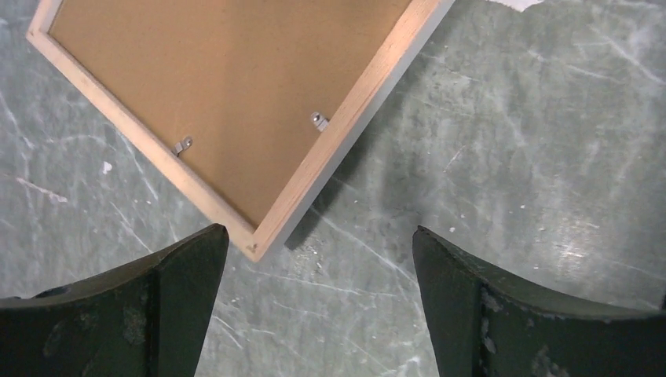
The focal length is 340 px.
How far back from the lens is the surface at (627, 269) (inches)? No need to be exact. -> 8 in.
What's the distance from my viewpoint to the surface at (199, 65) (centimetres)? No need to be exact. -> 27 cm.
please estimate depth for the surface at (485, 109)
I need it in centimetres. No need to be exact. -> 22 cm.
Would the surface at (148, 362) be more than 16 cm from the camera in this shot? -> Nope.
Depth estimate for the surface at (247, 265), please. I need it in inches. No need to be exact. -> 11 in.
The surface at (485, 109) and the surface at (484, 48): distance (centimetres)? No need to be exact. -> 4 cm.
